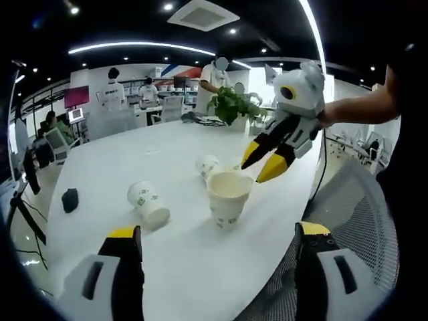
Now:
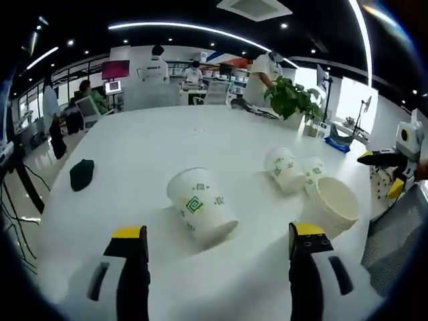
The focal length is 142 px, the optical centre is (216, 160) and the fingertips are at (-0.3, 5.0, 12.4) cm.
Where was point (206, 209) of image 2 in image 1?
[147, 203]
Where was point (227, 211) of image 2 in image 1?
[161, 203]
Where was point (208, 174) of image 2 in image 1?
[148, 183]
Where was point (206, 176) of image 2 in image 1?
[147, 184]
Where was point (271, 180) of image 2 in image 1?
[203, 181]
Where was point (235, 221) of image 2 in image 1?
[165, 208]
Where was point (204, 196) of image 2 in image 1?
[146, 196]
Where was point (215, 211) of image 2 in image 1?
[151, 203]
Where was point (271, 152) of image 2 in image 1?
[199, 160]
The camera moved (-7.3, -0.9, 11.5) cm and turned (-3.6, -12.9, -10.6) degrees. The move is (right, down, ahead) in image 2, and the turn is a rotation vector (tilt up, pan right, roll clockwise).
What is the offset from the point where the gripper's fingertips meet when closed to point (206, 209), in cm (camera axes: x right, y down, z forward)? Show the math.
Same point in image 1: (147, 203)
Lens distortion: too large to triangulate
Estimated depth ≈ 14.4 cm
Right of the camera ≈ -1.1 cm
Down from the camera ≈ 5.2 cm
From the fingertips = (right, down, depth) - fingertips = (-1.1, 5.2, 14.4) - (-0.3, 5.0, 12.4) = (-0.8, 0.2, 2.0) cm
Is that point where the fingertips would close? no
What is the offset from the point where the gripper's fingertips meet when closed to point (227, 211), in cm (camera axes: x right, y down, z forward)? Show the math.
Same point in image 1: (161, 203)
Lens distortion: too large to triangulate
Estimated depth ≈ 14.8 cm
Right of the camera ≈ 1.2 cm
Down from the camera ≈ 5.6 cm
From the fingertips = (right, down, depth) - fingertips = (1.2, 5.6, 14.8) - (-0.3, 5.0, 12.4) = (1.5, 0.6, 2.4) cm
Is that point where the fingertips would close? no
